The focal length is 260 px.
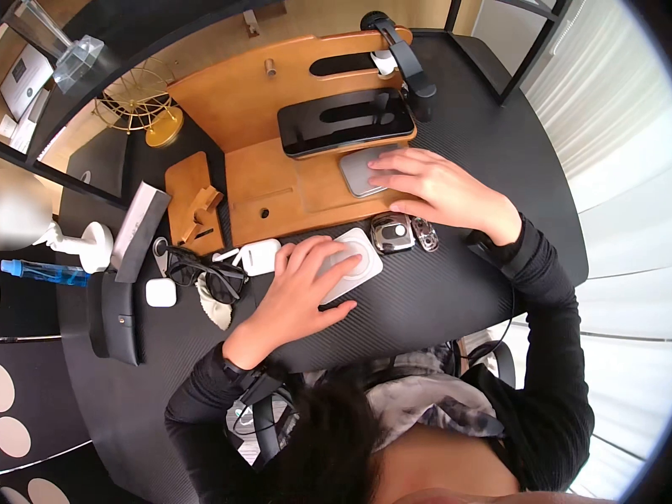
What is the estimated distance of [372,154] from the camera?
0.317m

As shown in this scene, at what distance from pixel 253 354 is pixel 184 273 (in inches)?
6.37

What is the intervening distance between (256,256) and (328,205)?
0.373 ft

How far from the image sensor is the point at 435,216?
0.261 meters

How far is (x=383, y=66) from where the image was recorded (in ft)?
0.914

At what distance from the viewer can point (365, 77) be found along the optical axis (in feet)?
0.837

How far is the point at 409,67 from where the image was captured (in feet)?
0.668

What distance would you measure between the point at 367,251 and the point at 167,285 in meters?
0.293

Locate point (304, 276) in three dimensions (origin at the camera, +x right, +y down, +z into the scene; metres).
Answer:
(-0.034, 0.026, 0.273)

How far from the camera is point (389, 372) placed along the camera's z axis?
0.398m

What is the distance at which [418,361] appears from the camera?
424mm

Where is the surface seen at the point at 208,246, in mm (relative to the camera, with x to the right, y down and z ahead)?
(-178, -8, 331)

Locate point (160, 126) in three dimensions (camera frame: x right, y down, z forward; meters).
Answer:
(-0.335, -0.247, 0.368)

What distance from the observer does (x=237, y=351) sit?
262mm

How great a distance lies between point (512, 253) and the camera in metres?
0.239

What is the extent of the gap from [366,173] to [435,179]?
0.327 ft

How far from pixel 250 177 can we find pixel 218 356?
0.799ft

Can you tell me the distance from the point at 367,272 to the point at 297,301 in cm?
9.4
